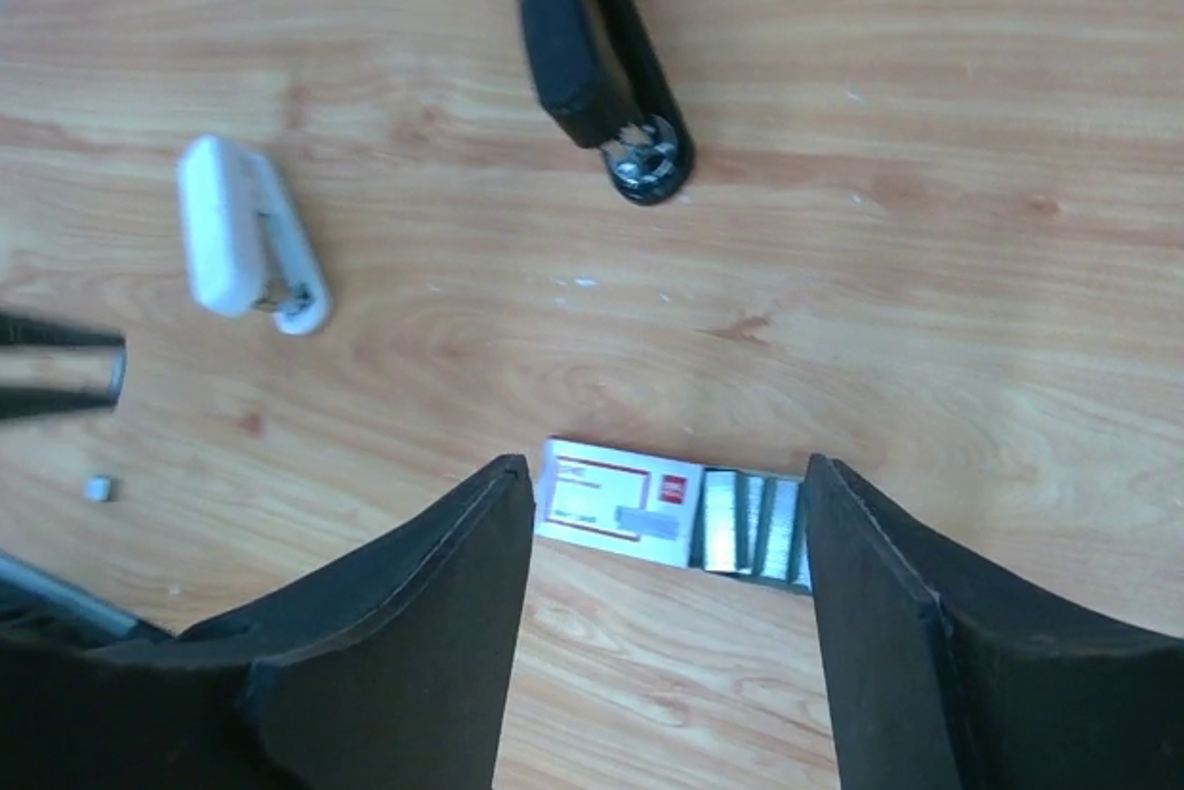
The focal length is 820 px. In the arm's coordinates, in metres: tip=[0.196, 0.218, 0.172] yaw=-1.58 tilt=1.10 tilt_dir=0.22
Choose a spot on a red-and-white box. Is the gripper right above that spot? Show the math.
Red-and-white box: pixel (616, 497)
Where the gripper would land: (837, 502)
Gap right in the image: about -0.081 m
Gap up in the image: about 0.004 m
Image right, in the arm's axes = (cos(yaw), sin(yaw)) = (cos(-1.58), sin(-1.58)) = (-0.009, -1.000)
Image up, in the arm's axes = (-sin(yaw), cos(yaw)) = (1.000, -0.009)
Move = gap right * image right + gap up * image up = -0.081 * (-0.009, -1.000) + 0.004 * (1.000, -0.009) = (0.005, 0.081) m
Goal = tip + move = (0.196, 0.218) + (0.005, 0.081) = (0.201, 0.299) m
Distance to move = sqrt(0.005^2 + 0.081^2) = 0.081 m
Lined up (within 0.02 m)? 0.081 >= 0.02, so no
